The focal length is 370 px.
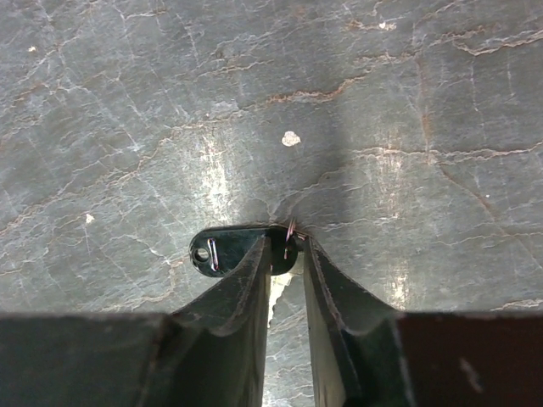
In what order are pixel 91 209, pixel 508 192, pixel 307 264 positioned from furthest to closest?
pixel 91 209, pixel 508 192, pixel 307 264

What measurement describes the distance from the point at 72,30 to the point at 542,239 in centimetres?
20.9

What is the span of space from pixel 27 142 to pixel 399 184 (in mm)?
161

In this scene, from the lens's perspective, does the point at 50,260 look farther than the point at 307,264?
Yes

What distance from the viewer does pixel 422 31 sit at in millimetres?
132

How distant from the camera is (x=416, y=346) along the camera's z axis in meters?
0.03

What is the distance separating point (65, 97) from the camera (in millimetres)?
158

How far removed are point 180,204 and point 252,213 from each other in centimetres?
3.2

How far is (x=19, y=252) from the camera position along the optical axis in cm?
17.9

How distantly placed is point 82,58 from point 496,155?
17.1 centimetres

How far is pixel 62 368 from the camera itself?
32mm

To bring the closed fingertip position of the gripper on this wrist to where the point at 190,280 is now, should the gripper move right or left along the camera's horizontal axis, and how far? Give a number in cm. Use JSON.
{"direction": "left", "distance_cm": 4.3}

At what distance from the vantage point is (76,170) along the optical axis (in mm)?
165

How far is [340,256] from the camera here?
157mm

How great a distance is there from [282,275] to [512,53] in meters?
0.13

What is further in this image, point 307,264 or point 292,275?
point 292,275

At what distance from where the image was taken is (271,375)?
176 millimetres

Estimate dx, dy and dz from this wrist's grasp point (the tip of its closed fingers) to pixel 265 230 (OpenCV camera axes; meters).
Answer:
(-0.009, -0.007, 0.003)

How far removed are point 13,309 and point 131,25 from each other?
14.9cm

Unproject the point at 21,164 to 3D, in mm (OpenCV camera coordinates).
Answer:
(-111, -17, 168)

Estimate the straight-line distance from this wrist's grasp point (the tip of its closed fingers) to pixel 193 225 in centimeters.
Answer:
4.3

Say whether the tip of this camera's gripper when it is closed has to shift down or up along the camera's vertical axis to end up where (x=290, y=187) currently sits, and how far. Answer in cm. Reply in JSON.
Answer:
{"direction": "up", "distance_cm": 2.4}

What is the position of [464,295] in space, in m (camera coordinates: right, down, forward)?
(0.084, 0.040, 0.153)

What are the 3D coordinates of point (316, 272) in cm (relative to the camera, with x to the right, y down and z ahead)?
(1.3, 2.0, 10.5)

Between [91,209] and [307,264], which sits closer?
[307,264]

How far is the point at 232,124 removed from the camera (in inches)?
5.92

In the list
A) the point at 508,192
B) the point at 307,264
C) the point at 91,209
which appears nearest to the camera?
the point at 307,264
